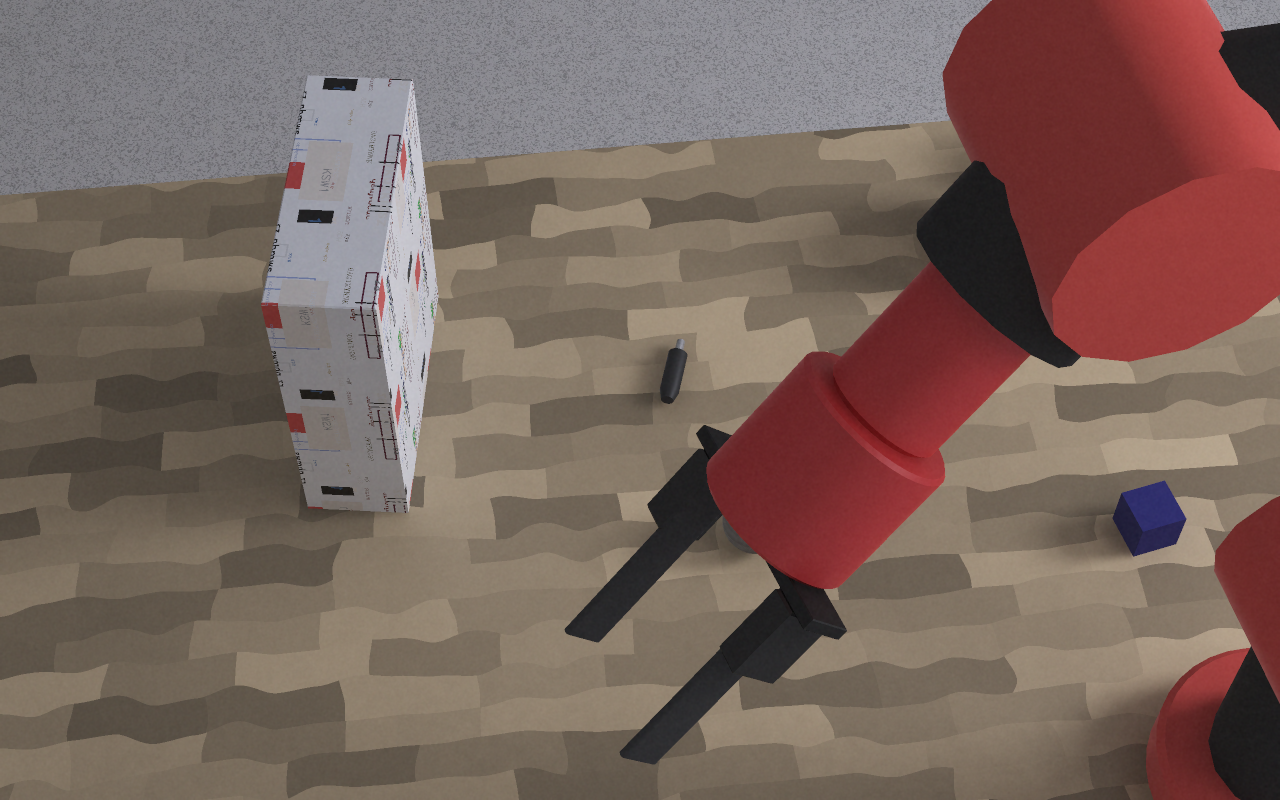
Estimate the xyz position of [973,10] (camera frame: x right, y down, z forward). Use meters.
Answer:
(0.390, -0.456, 2.412)

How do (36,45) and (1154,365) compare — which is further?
(36,45)

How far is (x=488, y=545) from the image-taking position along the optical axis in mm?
1231

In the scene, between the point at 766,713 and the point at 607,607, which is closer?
the point at 607,607

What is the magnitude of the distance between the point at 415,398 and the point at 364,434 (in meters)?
0.08

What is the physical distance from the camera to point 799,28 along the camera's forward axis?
7.850 ft

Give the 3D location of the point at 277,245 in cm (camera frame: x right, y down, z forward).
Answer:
(-19.4, -8.3, 110.4)

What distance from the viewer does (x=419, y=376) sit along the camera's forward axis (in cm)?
126.4

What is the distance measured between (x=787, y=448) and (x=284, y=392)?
45.3 centimetres

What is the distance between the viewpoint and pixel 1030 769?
114.9 cm

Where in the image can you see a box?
[353, 293]

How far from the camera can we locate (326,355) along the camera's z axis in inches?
43.92

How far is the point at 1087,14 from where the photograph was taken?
2.337 feet

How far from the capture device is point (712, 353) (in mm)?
1315

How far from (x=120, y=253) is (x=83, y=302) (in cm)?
4.5

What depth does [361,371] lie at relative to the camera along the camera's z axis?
1126mm

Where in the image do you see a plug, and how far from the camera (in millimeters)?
(673,372), 1291 millimeters

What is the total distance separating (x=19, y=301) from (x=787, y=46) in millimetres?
1236

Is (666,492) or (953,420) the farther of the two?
(666,492)
